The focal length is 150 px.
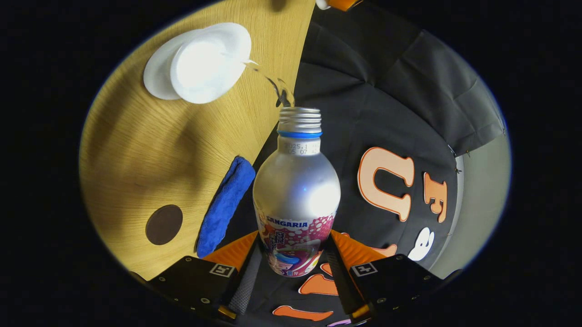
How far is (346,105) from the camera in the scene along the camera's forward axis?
47.1cm

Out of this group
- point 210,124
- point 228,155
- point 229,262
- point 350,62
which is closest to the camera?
point 229,262

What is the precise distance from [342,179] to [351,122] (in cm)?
24.0

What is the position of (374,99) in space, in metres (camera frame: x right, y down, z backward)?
(0.339, -0.316, -0.472)

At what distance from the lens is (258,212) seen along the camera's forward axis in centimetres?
9.1

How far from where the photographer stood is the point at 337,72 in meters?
0.442

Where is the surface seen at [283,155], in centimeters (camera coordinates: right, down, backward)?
(-0.5, -0.8, -8.7)

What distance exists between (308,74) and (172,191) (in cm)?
59.8

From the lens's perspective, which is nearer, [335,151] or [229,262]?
[229,262]

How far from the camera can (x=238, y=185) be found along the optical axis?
0.312 m

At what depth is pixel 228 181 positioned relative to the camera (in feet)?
0.928

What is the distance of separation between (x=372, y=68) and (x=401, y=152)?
434 millimetres

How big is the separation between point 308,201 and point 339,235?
7.3 centimetres

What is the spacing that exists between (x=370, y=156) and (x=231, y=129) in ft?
1.520

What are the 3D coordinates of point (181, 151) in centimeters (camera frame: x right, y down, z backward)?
(-13.5, -2.2, -13.9)

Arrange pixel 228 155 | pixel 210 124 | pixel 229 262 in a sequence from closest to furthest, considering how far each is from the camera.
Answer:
1. pixel 229 262
2. pixel 210 124
3. pixel 228 155

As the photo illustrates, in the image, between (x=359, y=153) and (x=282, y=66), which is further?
(x=359, y=153)

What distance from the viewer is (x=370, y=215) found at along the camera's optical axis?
424mm

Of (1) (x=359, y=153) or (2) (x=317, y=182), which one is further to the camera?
(1) (x=359, y=153)

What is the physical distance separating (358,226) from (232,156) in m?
0.445

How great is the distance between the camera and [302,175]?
81mm

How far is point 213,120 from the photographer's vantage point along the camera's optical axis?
178mm

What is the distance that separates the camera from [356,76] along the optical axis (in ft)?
1.442
